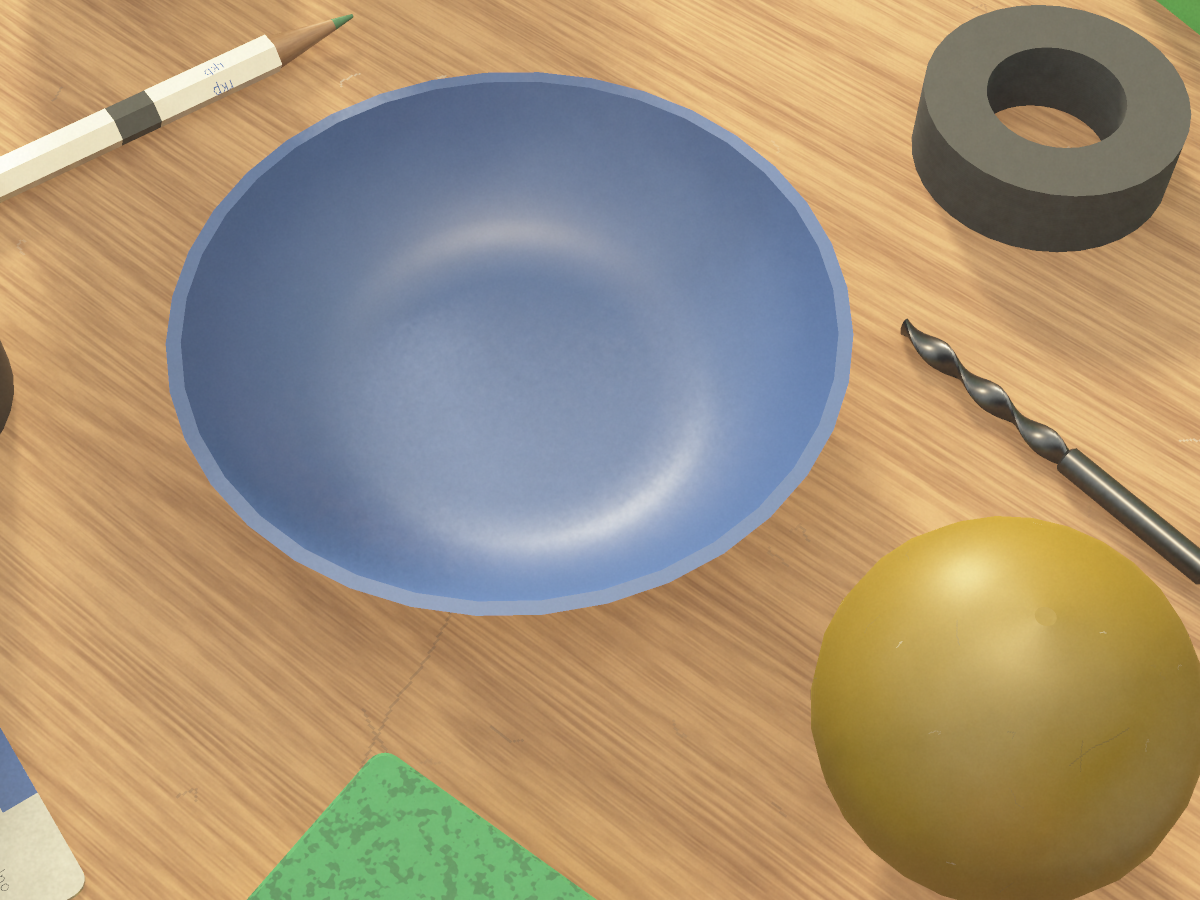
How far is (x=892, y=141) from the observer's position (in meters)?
0.433

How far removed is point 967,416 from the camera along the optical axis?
0.389 meters

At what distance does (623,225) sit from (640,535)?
0.082 metres

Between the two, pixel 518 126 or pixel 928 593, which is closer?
pixel 928 593

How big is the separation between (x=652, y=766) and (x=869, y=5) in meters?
0.216

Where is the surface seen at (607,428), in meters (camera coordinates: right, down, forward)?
(0.002, -0.005, 0.381)

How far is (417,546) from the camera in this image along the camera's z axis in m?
0.360

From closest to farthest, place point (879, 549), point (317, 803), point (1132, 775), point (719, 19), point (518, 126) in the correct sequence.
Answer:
point (1132, 775), point (317, 803), point (879, 549), point (518, 126), point (719, 19)

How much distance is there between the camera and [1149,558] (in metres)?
0.369

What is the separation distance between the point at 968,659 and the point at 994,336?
0.133 m

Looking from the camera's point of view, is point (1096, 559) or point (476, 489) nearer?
point (1096, 559)

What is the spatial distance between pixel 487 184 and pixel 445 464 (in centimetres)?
7.2

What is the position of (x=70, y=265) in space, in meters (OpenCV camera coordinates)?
(-0.120, -0.042, 0.410)

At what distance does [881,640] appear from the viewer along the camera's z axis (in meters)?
0.295

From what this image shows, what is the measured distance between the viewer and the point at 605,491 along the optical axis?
0.372 metres

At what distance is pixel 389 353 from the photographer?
1.285 feet

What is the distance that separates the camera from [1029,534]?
0.987 feet
